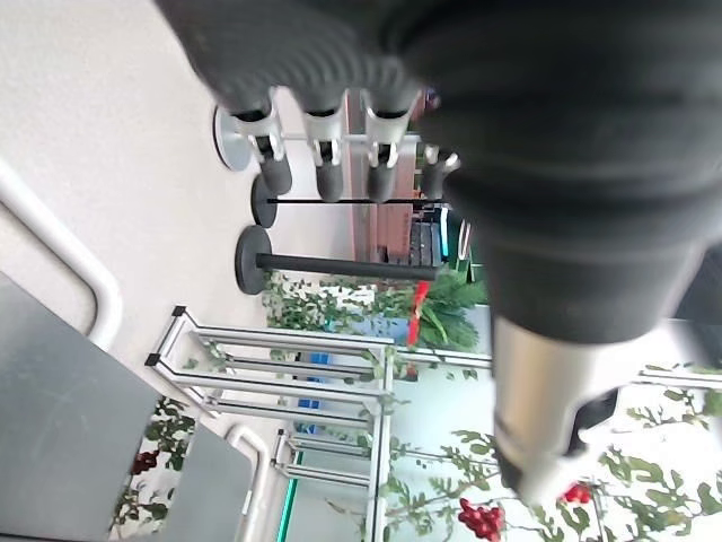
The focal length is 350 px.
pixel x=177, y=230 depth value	1151 mm
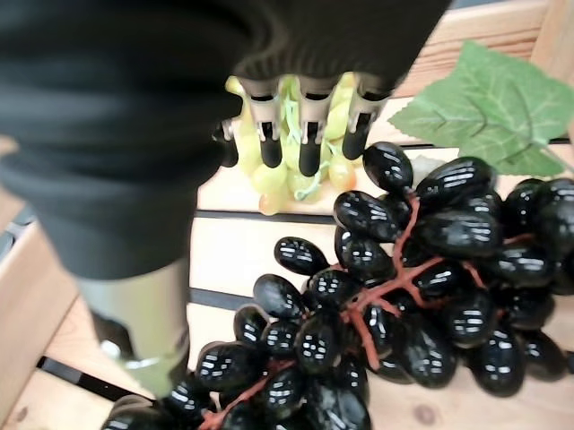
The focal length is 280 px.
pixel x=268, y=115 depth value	151 mm
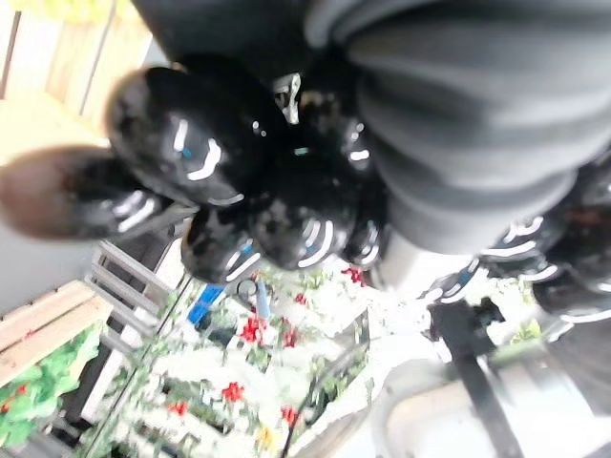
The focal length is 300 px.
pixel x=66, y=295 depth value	826 mm
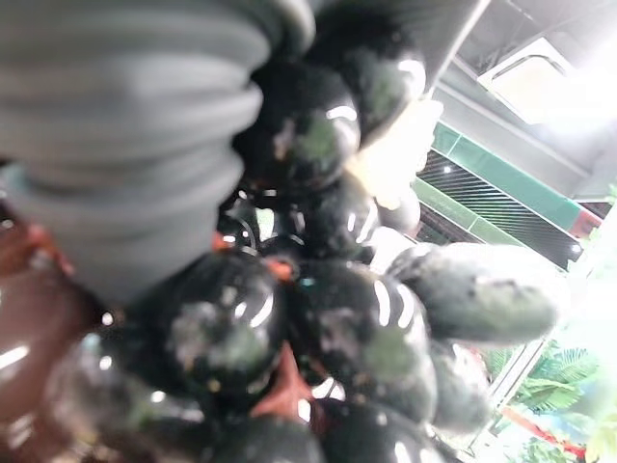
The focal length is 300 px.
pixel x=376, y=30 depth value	68 mm
